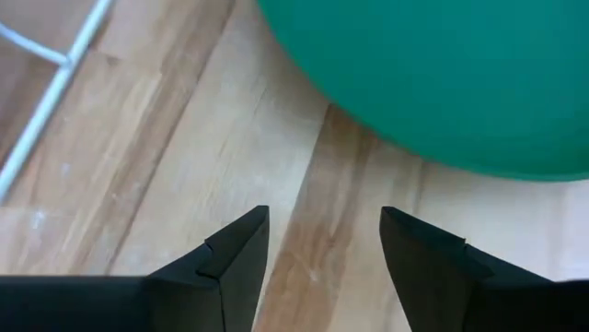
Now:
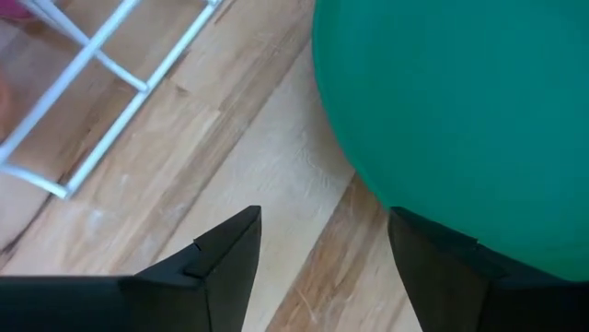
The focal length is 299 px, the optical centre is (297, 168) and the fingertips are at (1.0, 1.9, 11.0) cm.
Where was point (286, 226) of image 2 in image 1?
[260, 181]
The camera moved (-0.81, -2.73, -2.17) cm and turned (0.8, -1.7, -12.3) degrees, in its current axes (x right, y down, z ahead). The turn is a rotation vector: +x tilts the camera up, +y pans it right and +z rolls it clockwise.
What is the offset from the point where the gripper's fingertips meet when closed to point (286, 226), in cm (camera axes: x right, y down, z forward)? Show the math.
In image 1: (260, 181)
Lens distortion: small
With the camera's turn undone = (260, 181) rotated by (-0.8, 1.7, 12.3) degrees = (267, 178)
Parallax in y = 178 - 226 = -48 px
Pixels from centre = 178 - 168 = 10 px
Depth = (focal length * move down - pixels from centre * move ahead) / parallax = (299 * (-2.73) - 10 * (-2.17)) / (-48) = (-816.27 - (-21.7)) / (-48) = -794.57 / (-48) = 16.6 cm
Right of the camera = (x - centre x) * depth / focal length = (286 - 297) * 16.6 / 299 = -0.6 cm
Down from the camera = (y - centre y) * depth / focal length = (226 - 168) * 16.6 / 299 = 3.2 cm
From the fingertips = (right, down, depth) - fingertips = (-0.6, 3.2, 16.6) - (1.0, 1.9, 11.0) = (-1.6, 1.3, 5.6) cm
Is that point where the fingertips would close? no
